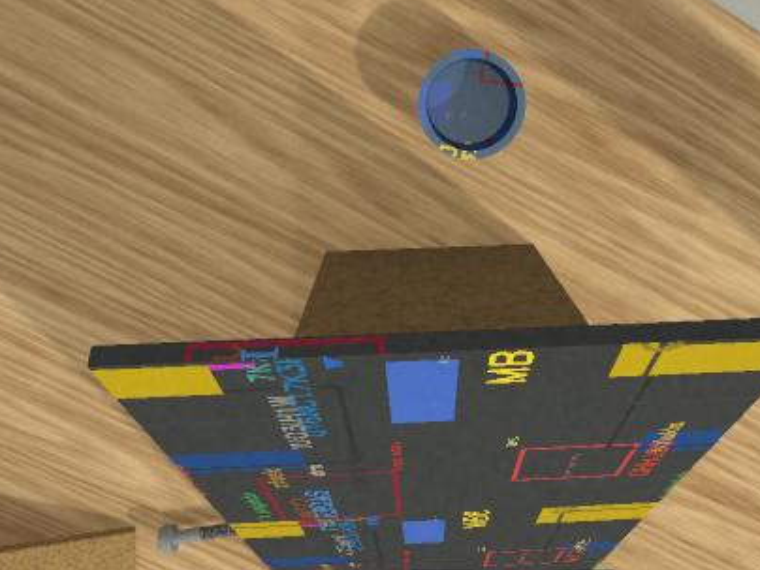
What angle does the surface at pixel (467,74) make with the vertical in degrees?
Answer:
90 deg.
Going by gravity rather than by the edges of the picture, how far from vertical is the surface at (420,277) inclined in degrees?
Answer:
0 deg.
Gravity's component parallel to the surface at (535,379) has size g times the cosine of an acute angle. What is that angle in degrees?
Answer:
47 deg.
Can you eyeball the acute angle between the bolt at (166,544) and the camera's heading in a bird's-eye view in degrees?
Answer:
76 deg.
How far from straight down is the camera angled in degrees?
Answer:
17 deg.
